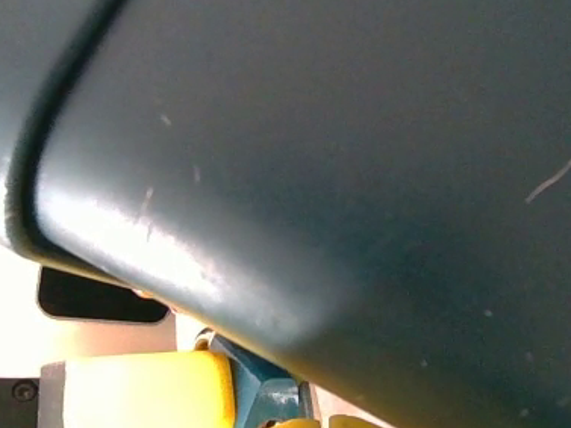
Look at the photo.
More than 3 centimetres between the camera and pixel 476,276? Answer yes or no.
yes
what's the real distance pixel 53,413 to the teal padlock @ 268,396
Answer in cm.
5.1 centimetres
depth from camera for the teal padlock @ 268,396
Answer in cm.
11.0 centimetres
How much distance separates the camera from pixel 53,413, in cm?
13.0 centimetres
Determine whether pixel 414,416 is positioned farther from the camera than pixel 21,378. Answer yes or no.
no
